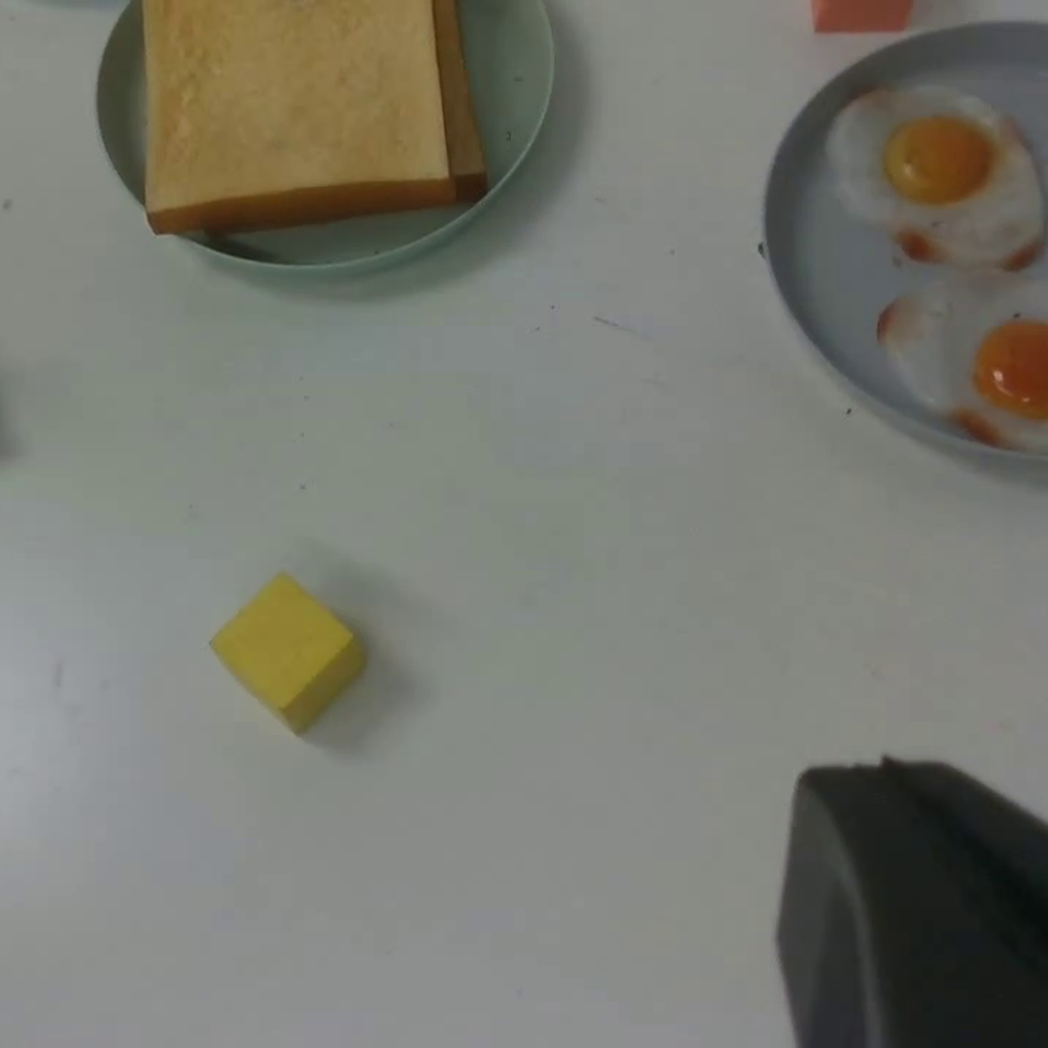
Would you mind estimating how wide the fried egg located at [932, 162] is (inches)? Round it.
3 inches

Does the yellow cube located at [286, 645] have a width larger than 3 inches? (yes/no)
No

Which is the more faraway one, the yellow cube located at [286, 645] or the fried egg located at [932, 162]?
The fried egg

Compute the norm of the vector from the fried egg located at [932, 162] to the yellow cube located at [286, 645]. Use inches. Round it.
12 inches

